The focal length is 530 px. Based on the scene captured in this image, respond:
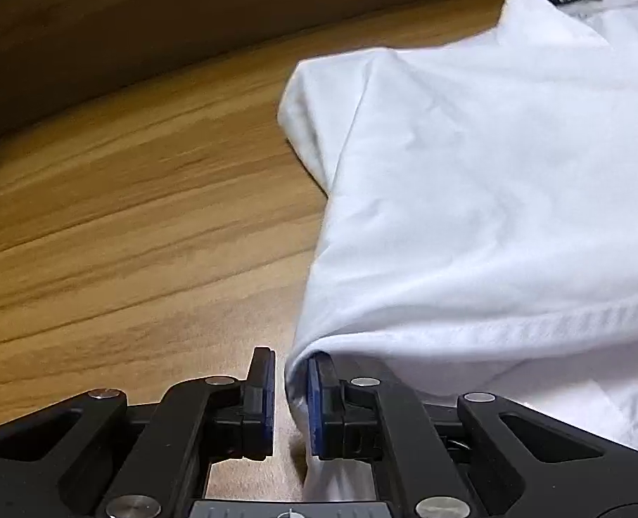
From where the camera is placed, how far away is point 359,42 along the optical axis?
1.187 feet

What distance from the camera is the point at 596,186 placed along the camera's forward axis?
182 millimetres

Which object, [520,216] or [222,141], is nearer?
[520,216]

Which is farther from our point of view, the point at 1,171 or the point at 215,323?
the point at 1,171

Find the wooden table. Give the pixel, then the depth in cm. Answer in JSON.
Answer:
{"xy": [84, 234], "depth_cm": 27.5}

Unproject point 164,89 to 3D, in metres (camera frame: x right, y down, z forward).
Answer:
(-0.118, -0.129, 0.381)

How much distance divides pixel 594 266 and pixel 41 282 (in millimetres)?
256

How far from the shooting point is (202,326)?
0.214m

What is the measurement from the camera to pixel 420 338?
0.142m

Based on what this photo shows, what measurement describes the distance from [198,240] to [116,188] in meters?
0.087

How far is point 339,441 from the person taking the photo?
100mm

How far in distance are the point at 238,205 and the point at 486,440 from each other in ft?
0.657

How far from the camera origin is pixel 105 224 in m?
0.277

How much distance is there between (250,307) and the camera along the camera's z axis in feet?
0.709

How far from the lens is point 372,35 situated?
1.205 feet

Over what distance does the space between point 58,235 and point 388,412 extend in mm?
251

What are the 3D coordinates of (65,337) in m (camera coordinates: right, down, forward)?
(-0.116, 0.038, 0.224)

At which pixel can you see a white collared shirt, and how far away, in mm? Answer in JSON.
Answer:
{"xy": [578, 164], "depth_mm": 192}
